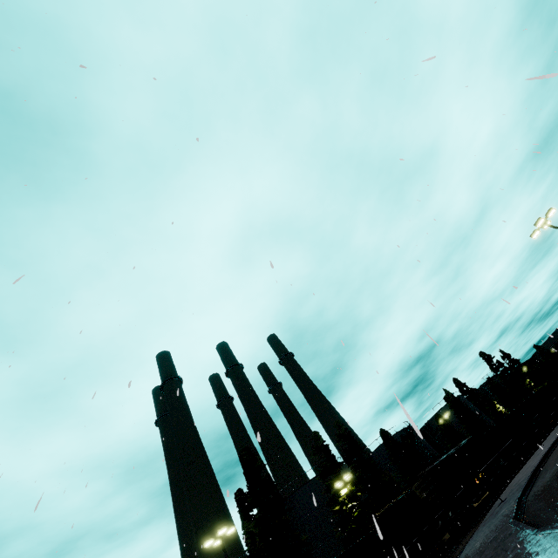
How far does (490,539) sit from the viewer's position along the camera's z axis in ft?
53.3

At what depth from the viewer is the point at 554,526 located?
32.9ft

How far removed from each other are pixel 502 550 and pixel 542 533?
3637 mm

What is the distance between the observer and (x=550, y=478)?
1864cm

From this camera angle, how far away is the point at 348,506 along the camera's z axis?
103 feet

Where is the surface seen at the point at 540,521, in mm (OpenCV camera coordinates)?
(12200, 11307, 12992)

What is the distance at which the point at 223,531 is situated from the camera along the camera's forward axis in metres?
21.3

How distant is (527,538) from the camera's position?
11406mm

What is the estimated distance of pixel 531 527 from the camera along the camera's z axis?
39.4 feet

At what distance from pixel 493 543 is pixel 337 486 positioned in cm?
2152

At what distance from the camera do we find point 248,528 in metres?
33.1

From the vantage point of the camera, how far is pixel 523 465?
3288 cm

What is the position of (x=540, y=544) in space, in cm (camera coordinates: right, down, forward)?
(918, 934, 981)

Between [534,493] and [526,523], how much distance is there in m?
6.65

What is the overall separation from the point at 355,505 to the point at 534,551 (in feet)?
95.7

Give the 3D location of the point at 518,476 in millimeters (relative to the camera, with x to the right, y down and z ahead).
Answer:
(23603, 19476, 27516)
